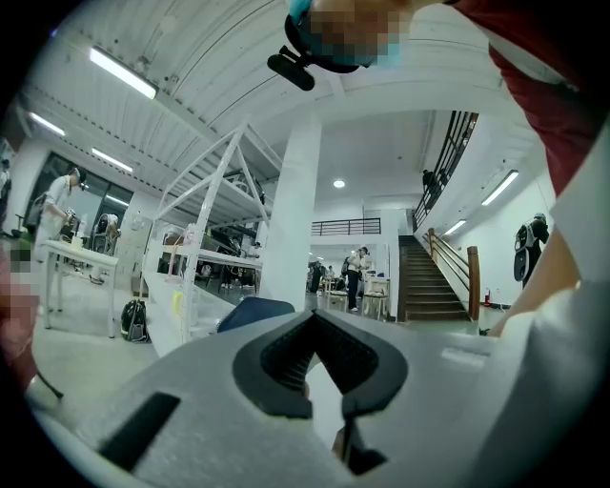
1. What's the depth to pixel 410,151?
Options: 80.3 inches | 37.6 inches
80.3 inches
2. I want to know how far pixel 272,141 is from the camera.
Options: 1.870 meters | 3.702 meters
1.870 meters
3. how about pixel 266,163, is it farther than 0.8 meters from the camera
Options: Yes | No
Yes
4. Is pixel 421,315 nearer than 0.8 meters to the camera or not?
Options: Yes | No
No
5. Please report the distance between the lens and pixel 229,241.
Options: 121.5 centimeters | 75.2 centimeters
121.5 centimeters
